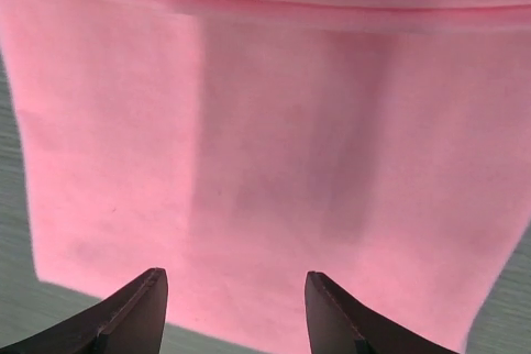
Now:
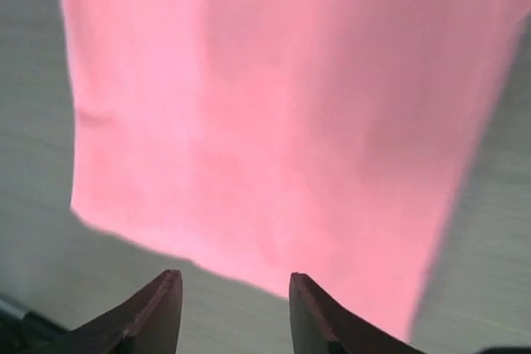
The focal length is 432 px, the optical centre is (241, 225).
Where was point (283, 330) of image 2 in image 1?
out of view
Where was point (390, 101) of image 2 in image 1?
[483, 221]
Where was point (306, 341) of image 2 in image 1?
on the gripper
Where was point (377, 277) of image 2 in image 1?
out of view
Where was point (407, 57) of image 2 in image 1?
[518, 177]
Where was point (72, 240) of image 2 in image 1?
out of view
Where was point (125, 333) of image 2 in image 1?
on the gripper
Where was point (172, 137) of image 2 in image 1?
[167, 229]
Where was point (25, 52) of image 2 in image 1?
out of view
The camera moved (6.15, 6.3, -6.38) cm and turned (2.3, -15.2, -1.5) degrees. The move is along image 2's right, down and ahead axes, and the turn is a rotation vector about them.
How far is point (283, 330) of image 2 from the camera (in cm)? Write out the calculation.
Match in image 1: out of view, so can't triangulate
Depth: about 30.5 cm
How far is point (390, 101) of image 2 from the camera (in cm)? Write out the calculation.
Match in image 1: (483, 221)
Lens distortion: small
Corrected for the turn = (483, 221) rotated by (-2.3, 15.2, 1.5) degrees = (665, 249)
Shift in x = 665 - 390 = 275 px
Pixels from centre = 665 - 241 = 424 px
Depth = (focal length * move right - pixels from centre * move ahead) / shift = (432 * 6.15 - 424 * (-6.38)) / 275 = (2656.8 - (-2705.12)) / 275 = 5361.92 / 275 = 19.5 cm
